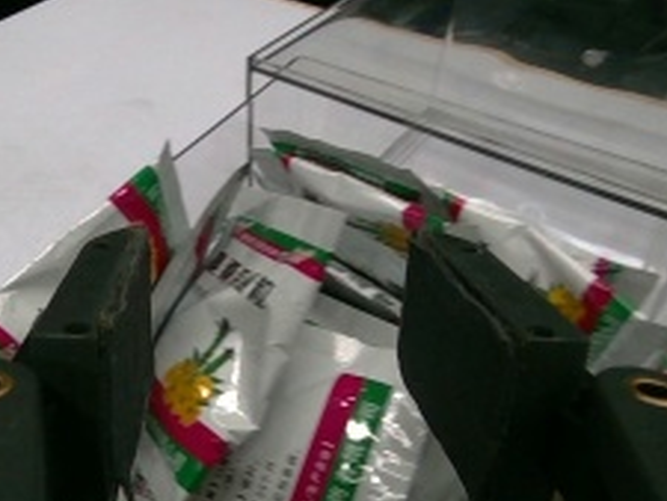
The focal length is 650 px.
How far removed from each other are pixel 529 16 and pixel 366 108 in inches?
7.55

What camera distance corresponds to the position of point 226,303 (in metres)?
0.16

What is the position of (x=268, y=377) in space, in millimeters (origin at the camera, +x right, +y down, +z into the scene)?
(-16, 30, 150)

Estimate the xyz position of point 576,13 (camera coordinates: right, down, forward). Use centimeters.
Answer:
(11.7, -11.6, 34.1)

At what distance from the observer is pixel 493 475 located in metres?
0.08

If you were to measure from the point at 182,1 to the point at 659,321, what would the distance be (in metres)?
0.45

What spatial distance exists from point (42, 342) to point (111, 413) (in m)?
0.01

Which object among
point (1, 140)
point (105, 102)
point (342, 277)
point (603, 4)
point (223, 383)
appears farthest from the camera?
point (105, 102)

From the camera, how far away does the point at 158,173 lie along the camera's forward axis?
16.4cm

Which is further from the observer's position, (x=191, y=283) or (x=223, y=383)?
(x=191, y=283)

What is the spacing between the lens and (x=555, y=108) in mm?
376

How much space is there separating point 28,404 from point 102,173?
309 millimetres

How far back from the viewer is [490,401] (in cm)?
8.0

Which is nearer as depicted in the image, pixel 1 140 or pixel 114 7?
pixel 1 140

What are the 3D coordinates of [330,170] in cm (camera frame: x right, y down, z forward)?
(-0.2, -2.6, 21.7)

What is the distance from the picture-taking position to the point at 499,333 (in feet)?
0.26

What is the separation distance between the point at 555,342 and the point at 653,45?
305 mm

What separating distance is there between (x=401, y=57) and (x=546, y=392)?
280 millimetres

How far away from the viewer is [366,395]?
0.15 meters

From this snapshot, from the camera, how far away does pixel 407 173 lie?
0.21m

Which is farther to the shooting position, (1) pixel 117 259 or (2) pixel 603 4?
(2) pixel 603 4

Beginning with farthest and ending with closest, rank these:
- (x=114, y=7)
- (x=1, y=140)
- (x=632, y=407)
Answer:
(x=114, y=7) > (x=1, y=140) > (x=632, y=407)

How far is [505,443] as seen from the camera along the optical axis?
3.10 inches
